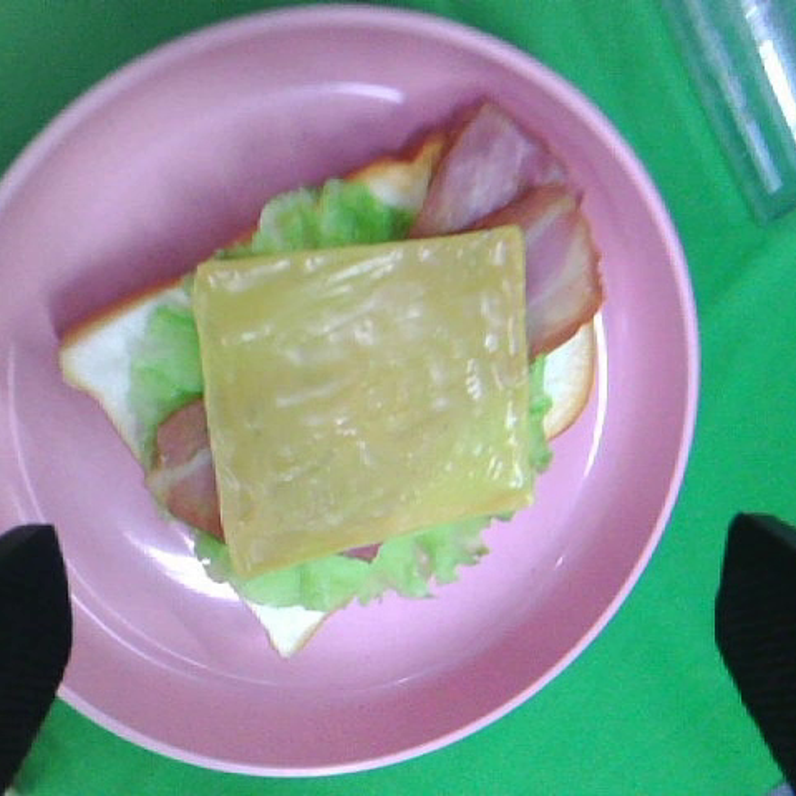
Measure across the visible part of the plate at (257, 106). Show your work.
Physical size ≈ 20.9 cm
Edge pixels: (96, 88), (542, 687)
Size in the image = √((542 − 96)² + (687 − 88)²) = 747 px
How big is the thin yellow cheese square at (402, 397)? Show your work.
Physical size ≈ 8.7 cm
Edge pixels: (207, 420), (527, 384)
Size in the image = √((527 − 207)² + (420 − 384)²) = 322 px
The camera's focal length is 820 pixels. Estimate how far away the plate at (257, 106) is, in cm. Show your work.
Distance = focal length × physical size / size in the image = 820 × 20.9 / 747 = 22.9 cm
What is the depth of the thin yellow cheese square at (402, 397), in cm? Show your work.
Distance = focal length × physical size / size in the image = 820 × 8.7 / 322 = 22.2 cm
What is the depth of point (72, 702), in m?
0.22
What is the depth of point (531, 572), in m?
0.27
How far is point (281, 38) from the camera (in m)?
0.19
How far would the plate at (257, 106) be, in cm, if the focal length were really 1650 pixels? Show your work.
Distance = focal length × physical size / size in the image = 1650 × 20.9 / 747 = 46.2 cm
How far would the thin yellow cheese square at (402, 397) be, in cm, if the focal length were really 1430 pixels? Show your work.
Distance = focal length × physical size / size in the image = 1430 × 8.7 / 322 = 38.6 cm
